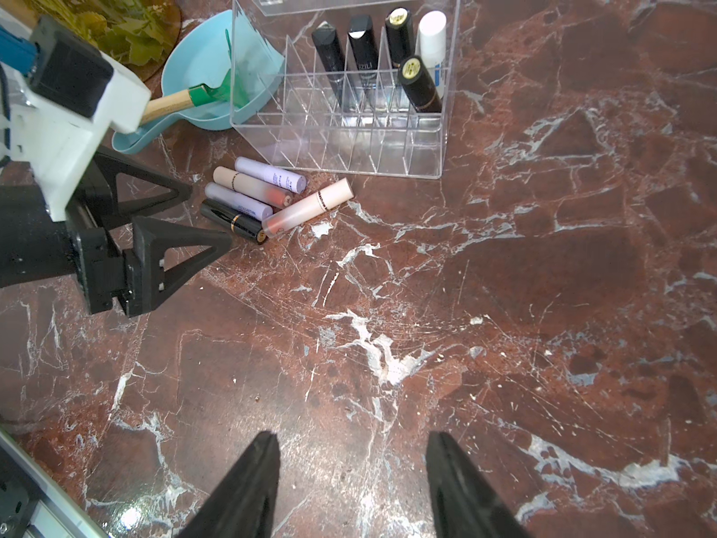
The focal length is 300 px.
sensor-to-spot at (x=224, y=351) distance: 29.5 cm
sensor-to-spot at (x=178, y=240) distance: 20.8 cm
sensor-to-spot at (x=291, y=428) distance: 26.4 cm
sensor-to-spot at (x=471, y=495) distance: 6.7 cm
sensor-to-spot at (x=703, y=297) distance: 21.1 cm
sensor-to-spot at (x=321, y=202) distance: 28.0 cm
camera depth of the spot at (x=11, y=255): 17.0 cm
